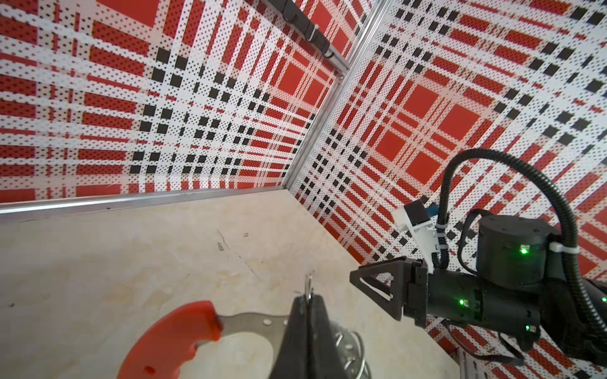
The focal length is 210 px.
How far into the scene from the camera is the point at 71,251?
318mm

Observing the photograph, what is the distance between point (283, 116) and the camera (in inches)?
26.39

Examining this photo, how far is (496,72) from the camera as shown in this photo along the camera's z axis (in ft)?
1.74

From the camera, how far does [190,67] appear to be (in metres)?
0.41

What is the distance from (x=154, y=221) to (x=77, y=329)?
7.75 inches

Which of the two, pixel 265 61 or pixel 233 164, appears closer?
pixel 265 61

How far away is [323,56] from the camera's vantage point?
22.76 inches

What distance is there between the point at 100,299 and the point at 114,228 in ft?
0.41

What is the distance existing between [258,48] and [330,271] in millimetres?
543

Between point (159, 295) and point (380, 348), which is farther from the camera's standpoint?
point (380, 348)

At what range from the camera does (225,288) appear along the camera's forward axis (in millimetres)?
394

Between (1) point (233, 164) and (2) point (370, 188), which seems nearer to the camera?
(1) point (233, 164)

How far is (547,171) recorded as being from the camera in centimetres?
49.2

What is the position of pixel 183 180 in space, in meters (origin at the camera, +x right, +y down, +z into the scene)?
(-0.331, -0.017, 0.569)

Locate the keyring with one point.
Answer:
[362,351]

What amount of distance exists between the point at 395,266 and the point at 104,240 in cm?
46.0

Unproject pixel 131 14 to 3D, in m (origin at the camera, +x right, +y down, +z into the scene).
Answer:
(-0.261, -0.239, 0.315)

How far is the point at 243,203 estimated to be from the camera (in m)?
0.62
